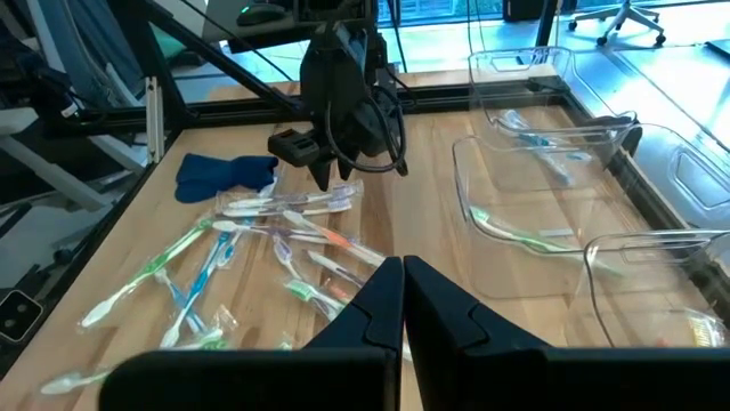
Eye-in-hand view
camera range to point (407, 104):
69.4cm
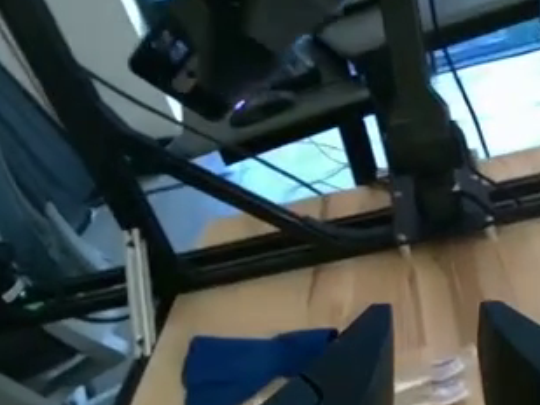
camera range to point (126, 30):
356.4cm
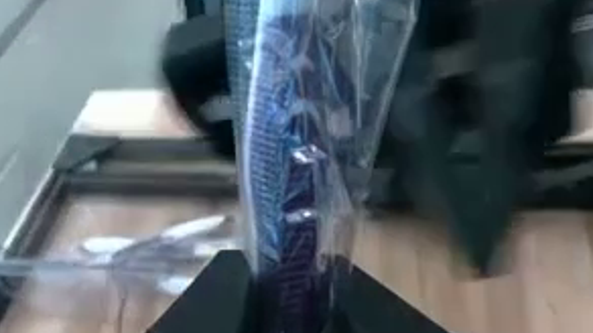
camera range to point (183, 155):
69.2cm
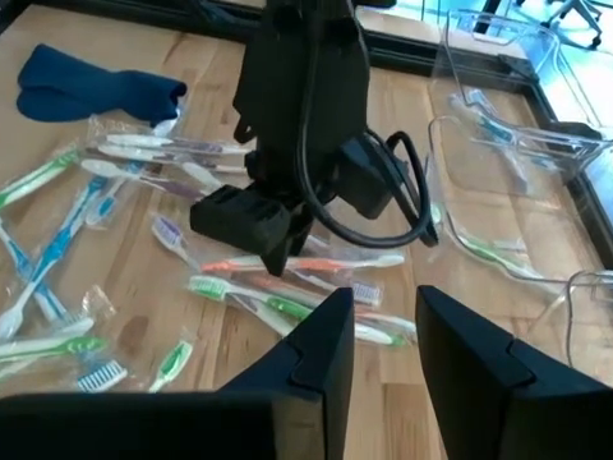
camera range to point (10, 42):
52.8cm
